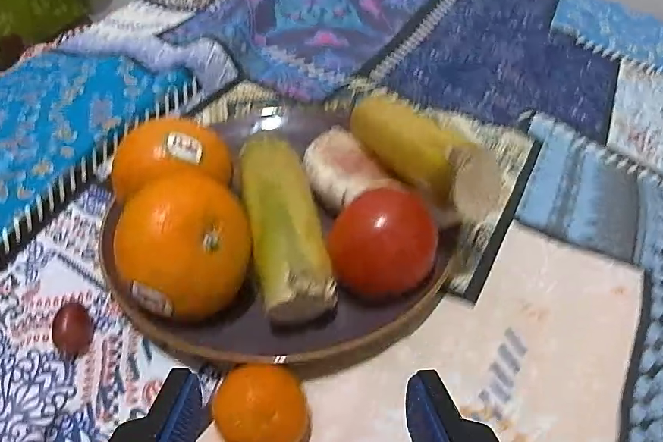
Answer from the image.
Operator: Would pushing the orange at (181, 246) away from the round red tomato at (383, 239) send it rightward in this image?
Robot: no
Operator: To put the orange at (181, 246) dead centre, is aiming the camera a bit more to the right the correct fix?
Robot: no
